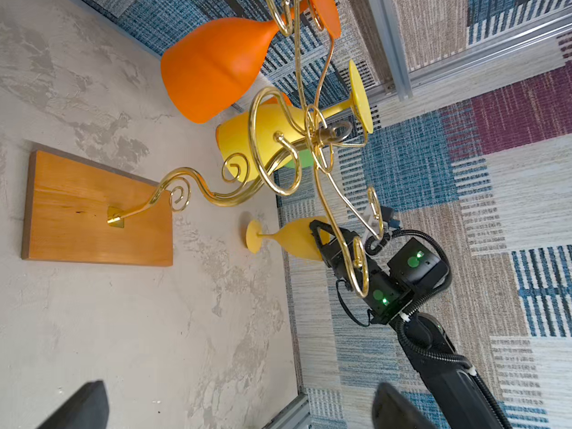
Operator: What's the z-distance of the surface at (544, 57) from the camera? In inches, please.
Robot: Somewhere near 29.3 inches.
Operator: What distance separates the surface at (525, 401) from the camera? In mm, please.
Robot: Roughly 684 millimeters.
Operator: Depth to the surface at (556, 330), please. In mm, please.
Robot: About 678 millimeters.
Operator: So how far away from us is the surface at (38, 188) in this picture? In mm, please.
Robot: Approximately 315 millimeters.
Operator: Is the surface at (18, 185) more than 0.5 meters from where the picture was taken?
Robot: No
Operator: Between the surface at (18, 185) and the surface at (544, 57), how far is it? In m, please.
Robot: Estimated: 0.978 meters.
